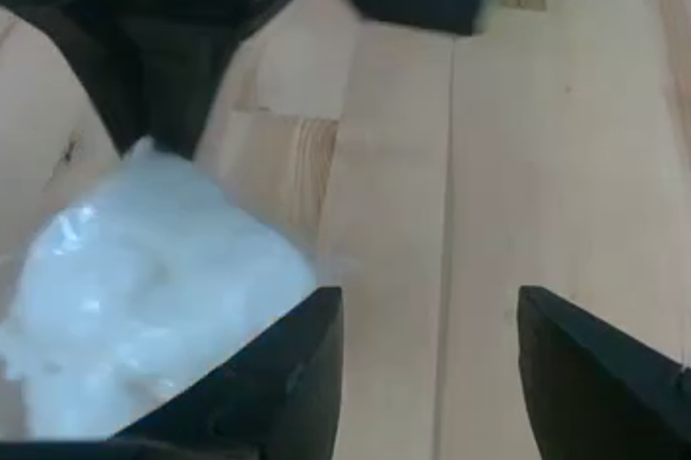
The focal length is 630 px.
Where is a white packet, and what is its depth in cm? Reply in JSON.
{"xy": [160, 276], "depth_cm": 16.3}
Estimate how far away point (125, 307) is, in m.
0.16
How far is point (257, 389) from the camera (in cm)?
6.7
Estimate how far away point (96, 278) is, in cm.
16.3
